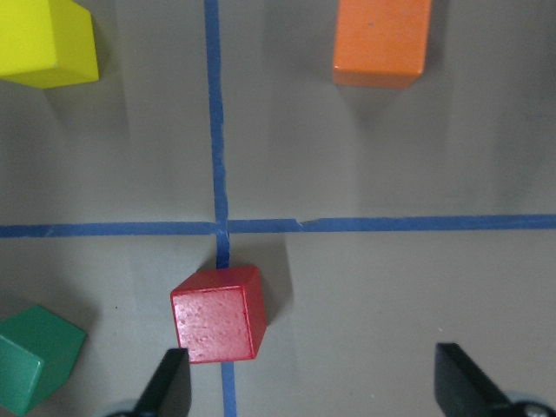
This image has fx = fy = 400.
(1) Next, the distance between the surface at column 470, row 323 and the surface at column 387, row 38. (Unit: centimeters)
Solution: approximately 19.8 centimeters
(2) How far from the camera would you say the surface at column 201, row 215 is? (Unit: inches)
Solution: approximately 11.6 inches
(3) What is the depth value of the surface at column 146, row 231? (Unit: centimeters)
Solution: approximately 30.2 centimeters
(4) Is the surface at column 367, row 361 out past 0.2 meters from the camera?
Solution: yep
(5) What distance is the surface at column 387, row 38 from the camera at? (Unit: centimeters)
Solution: approximately 22.1 centimeters
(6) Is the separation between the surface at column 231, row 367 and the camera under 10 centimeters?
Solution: nope
